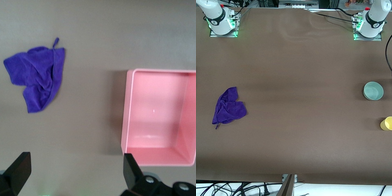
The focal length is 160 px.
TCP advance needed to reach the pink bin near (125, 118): 38.9 centimeters.
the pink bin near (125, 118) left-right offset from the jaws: 14.1 centimeters to the right.
